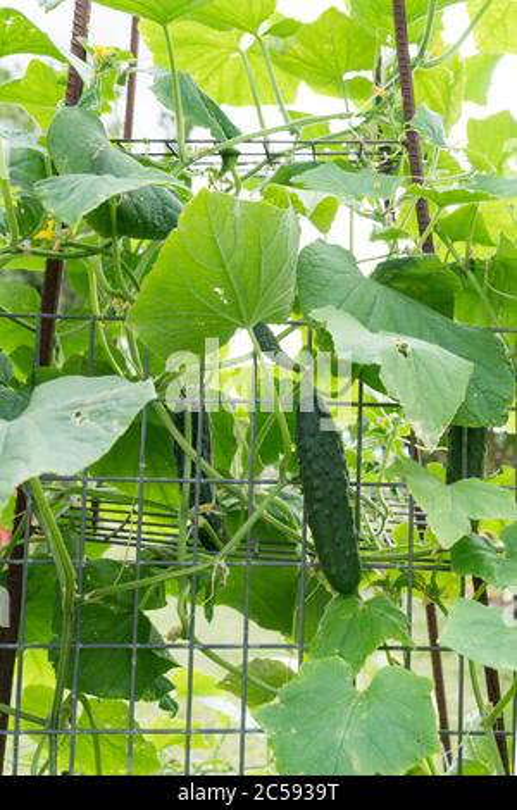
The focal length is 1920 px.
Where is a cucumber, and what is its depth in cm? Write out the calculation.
Pixel: (328, 498)
Endpoints: (309, 400), (347, 595)
Span in the image = sqrt((347 - 309)**2 + (595 - 400)**2) = 199 px
Physical span ~ 19.1 cm
Depth = focal length * physical span / span in the image = 1920 * 19.1 / 199 = 184.3 cm
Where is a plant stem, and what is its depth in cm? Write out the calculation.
Pixel: (66, 612)
Endpoints: (35, 478), (56, 774)
Span in the image = sqrt((56 - 35)**2 + (774 - 478)**2) = 297 px
Physical span ~ 28.8 cm
Depth = focal length * physical span / span in the image = 1920 * 28.8 / 297 = 186.2 cm
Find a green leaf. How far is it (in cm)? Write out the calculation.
Pixel: (350, 722)
Endpoints: (261, 724), (435, 721)
Span in the image = sqrt((435 - 261)**2 + (724 - 721)**2) = 174 px
Physical span ~ 15.7 cm
Depth = focal length * physical span / span in the image = 1920 * 15.7 / 174 = 173.2 cm
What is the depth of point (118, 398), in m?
1.63
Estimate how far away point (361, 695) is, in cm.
176.0
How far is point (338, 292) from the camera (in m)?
1.86
